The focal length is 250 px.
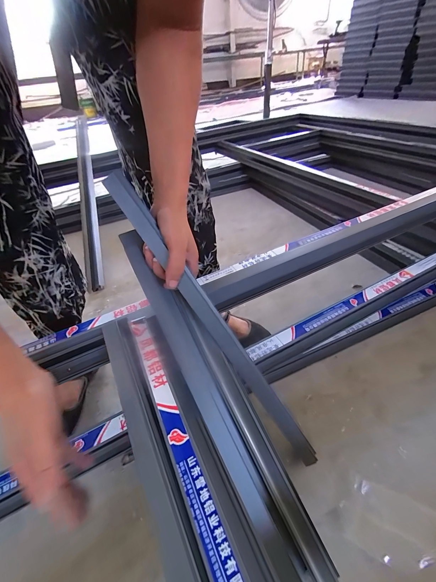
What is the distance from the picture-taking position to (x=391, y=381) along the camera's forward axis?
559 mm

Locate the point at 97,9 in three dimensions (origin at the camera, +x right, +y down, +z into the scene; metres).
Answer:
(-0.151, -0.352, 0.314)

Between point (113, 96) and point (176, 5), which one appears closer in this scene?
point (176, 5)

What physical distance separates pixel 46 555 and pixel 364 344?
748 mm

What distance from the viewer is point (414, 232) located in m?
0.788

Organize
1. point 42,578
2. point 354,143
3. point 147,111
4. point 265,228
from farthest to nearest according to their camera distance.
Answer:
1. point 354,143
2. point 265,228
3. point 42,578
4. point 147,111

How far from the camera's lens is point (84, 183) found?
3.894 ft

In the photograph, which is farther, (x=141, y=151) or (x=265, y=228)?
(x=265, y=228)

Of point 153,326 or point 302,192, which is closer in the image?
point 153,326

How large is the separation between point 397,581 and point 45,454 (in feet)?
1.672

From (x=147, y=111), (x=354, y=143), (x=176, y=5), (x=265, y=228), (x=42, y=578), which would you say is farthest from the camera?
(x=354, y=143)

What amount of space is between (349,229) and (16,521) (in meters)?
1.168

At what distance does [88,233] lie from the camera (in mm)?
1027

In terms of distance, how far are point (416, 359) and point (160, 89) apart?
74.6cm

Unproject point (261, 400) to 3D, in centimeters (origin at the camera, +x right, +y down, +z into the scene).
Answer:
(7.2, 18.1, 41.6)

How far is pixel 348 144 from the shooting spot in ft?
5.411

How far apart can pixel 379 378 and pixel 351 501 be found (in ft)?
0.836

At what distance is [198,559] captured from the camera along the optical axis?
8.15 inches

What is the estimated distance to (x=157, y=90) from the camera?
0.314 meters

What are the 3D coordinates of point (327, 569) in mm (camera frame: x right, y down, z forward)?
(150, 384, 346)

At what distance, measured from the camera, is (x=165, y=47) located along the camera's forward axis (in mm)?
292

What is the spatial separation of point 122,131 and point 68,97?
7.8 cm

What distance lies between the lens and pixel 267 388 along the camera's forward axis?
1.366 ft
